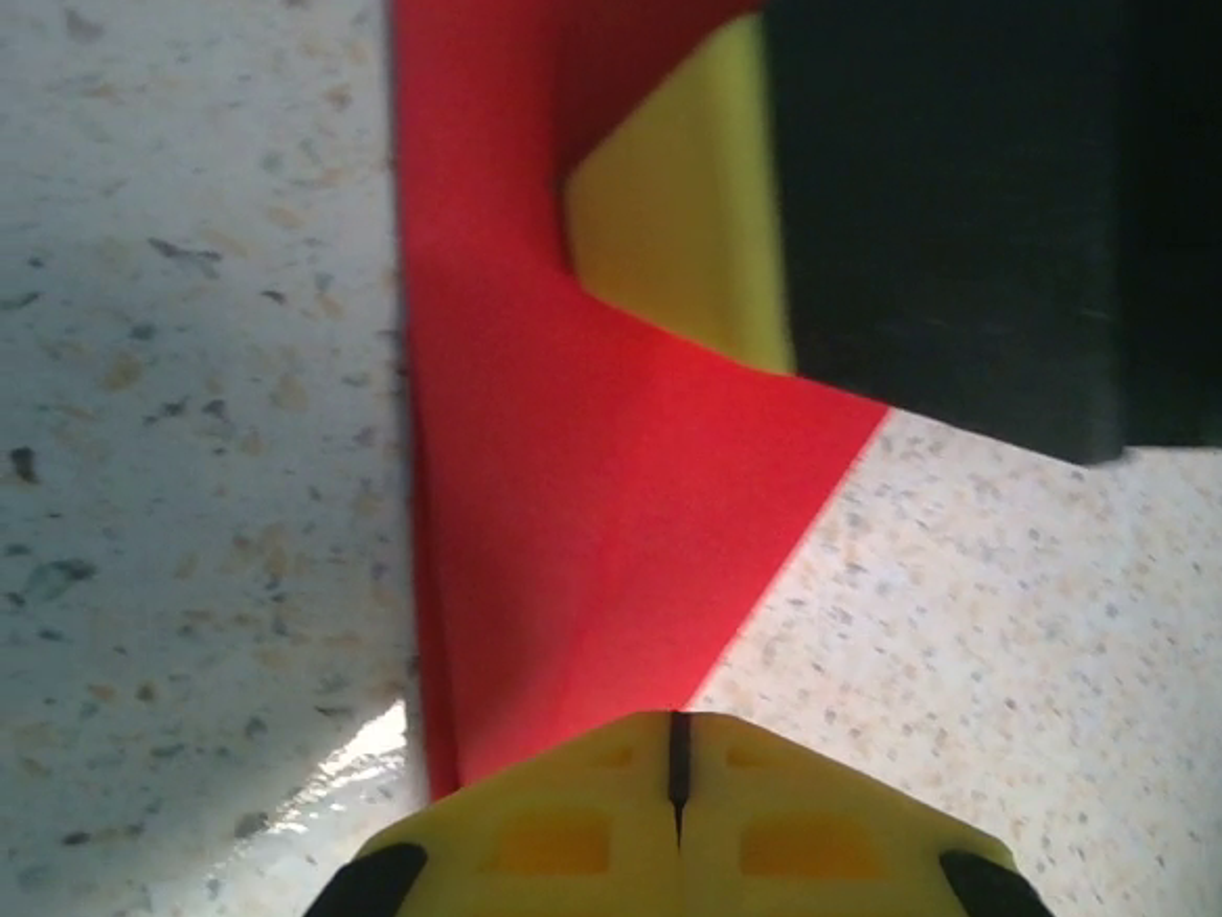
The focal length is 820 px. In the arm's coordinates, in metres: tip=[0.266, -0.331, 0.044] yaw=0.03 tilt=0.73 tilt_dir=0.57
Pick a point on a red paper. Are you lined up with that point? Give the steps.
Red paper: pixel (599, 480)
Where the gripper would land if it went straight down: (551, 676)
Error right in the picture ≈ 0.008 m
Error up in the picture ≈ 0.029 m
Picture right, in the arm's axes = (cos(yaw), sin(yaw)) = (cos(0.03), sin(0.03)) = (1.000, 0.030)
Picture up, in the arm's axes = (-sin(yaw), cos(yaw)) = (-0.030, 1.000)
Move = error right × picture right + error up × picture up = 0.008 × (1.000, 0.030) + 0.029 × (-0.030, 1.000) = (0.007, 0.029) m
Goal = tip + move = (0.266, -0.331) + (0.007, 0.029) = (0.273, -0.302) m
Length of the move = √(0.007² + 0.029²) = 0.030 m
Lined up (within 0.02 m)? 0.030 ≥ 0.02, so no
